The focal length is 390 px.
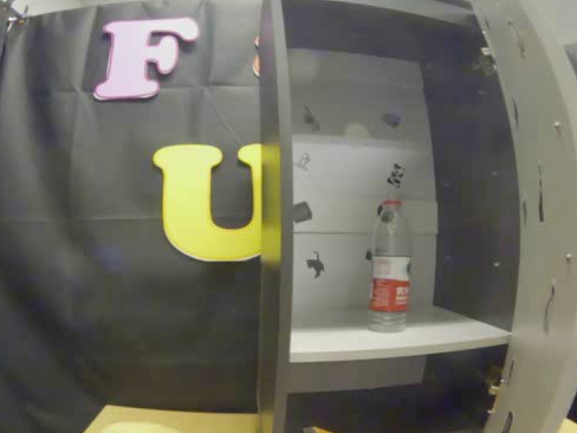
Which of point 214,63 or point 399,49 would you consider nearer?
point 399,49

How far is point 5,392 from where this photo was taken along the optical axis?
69.9cm

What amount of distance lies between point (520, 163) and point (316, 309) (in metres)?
0.49

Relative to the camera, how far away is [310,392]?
0.69m

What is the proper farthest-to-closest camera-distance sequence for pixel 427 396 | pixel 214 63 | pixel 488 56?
1. pixel 214 63
2. pixel 427 396
3. pixel 488 56

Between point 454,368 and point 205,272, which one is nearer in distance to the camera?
point 454,368

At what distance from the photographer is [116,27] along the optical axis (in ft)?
3.04

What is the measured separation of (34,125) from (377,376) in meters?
1.10

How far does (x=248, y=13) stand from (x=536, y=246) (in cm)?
103.7

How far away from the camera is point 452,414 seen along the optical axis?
1.852 ft

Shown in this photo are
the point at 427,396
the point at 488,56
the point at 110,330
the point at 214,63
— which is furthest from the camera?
the point at 214,63

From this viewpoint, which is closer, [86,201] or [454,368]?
[454,368]

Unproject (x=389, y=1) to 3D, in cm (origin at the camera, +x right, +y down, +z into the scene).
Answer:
(19.1, -41.3, 53.2)

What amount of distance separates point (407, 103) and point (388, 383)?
0.70m

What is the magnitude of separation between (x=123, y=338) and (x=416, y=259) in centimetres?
70.1

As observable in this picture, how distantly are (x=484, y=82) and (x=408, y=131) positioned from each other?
0.820 feet

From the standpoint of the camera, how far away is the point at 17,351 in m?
0.72

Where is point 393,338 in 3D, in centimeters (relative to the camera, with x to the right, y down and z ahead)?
(16.0, 19.7, 51.5)

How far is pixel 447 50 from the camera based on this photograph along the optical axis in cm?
68.1

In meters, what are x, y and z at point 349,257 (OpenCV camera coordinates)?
(0.125, 0.091, 0.755)

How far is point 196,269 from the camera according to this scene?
82.4 centimetres

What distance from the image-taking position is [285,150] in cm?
44.0

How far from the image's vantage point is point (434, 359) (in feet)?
2.30
